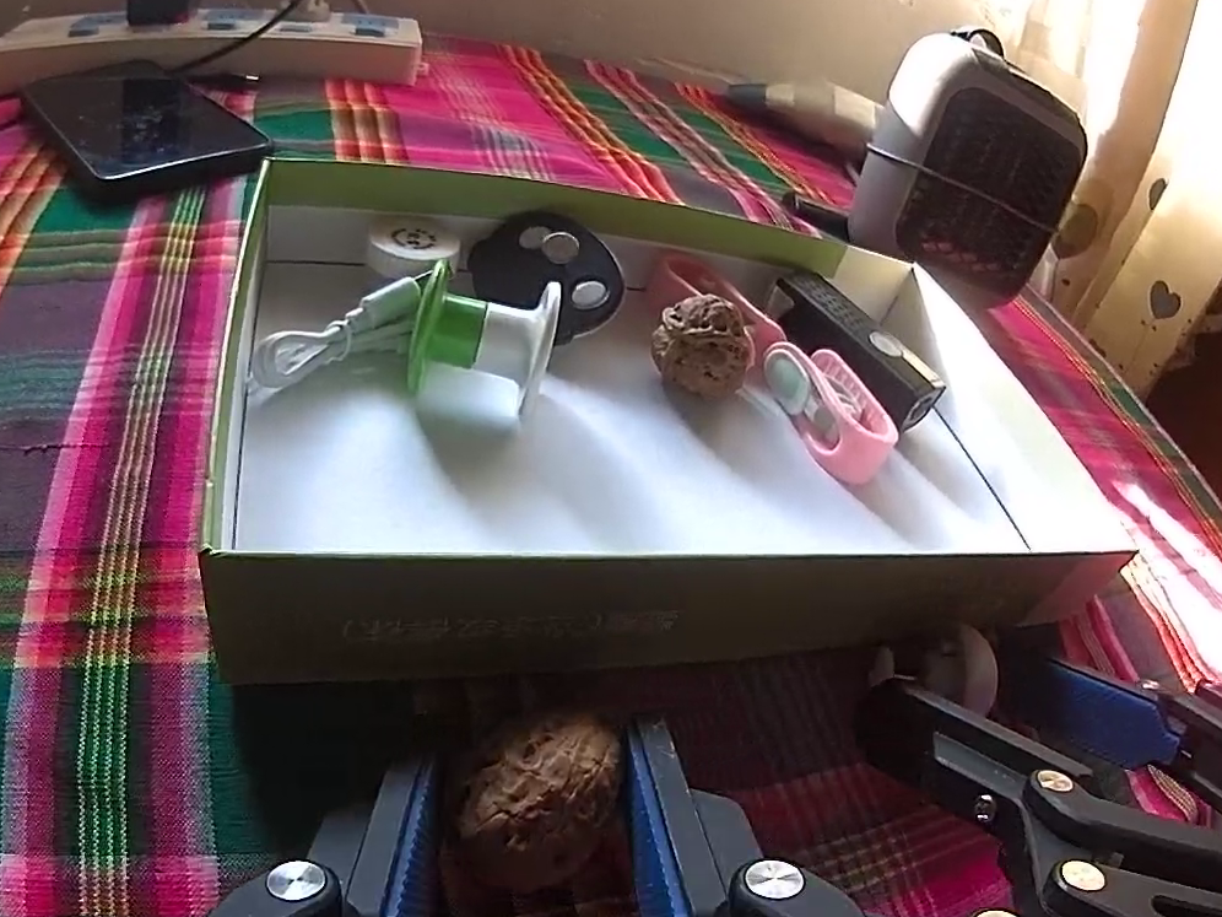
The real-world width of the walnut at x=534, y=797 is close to 2.3 cm.
